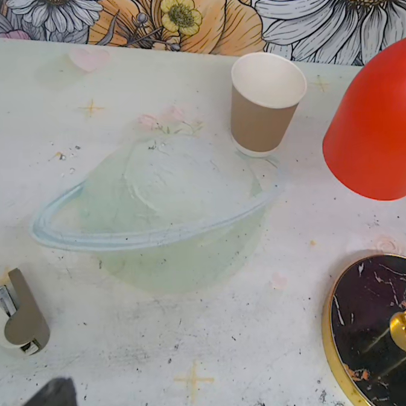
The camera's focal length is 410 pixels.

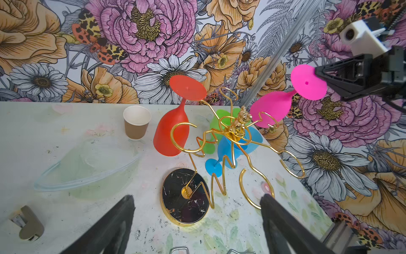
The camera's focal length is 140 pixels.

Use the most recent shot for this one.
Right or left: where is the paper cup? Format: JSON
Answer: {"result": "left"}
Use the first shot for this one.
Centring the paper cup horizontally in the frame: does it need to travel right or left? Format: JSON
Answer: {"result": "left"}
